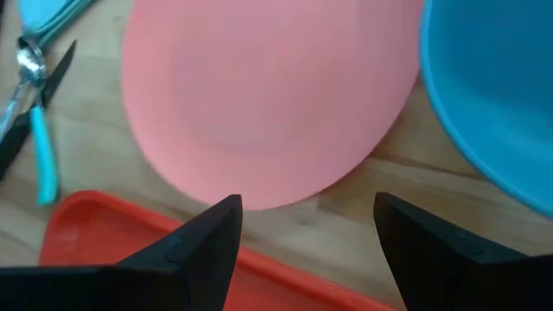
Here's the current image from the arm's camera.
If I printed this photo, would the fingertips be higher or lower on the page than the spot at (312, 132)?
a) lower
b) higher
a
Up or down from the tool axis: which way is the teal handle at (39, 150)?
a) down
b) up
a
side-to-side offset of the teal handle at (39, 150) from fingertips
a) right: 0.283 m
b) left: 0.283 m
b
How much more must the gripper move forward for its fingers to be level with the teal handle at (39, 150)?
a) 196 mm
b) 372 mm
a
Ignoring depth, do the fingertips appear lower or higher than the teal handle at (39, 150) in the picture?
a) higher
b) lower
b
